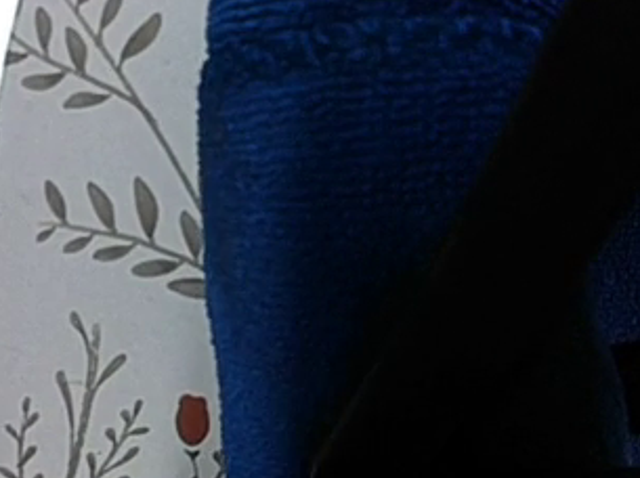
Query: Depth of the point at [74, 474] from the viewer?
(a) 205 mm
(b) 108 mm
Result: (b)
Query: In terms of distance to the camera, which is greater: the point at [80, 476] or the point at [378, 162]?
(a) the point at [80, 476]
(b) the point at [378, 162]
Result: (a)
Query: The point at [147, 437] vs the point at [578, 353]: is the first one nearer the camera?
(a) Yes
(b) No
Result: (b)
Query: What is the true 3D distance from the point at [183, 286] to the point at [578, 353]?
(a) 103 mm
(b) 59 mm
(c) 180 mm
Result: (b)
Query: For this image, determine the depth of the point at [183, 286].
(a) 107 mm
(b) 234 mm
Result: (a)
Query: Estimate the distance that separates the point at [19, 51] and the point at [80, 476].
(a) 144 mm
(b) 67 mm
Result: (b)
